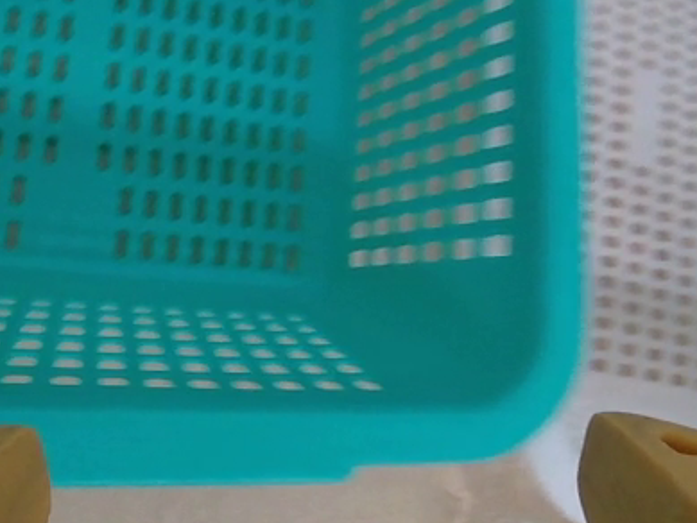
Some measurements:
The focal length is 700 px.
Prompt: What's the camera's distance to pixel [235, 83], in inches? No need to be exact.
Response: The camera sees pixel [235, 83] at a depth of 10 in.

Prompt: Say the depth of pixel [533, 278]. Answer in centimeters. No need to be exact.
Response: The camera sees pixel [533, 278] at a depth of 19 cm.

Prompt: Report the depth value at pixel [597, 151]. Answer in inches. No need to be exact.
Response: The camera is separated from pixel [597, 151] by 13 in.

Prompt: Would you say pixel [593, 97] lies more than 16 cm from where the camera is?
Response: Yes.

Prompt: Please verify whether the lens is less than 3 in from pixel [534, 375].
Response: No.

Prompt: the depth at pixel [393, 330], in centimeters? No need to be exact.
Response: Seen from the camera, pixel [393, 330] lies at a depth of 23 cm.

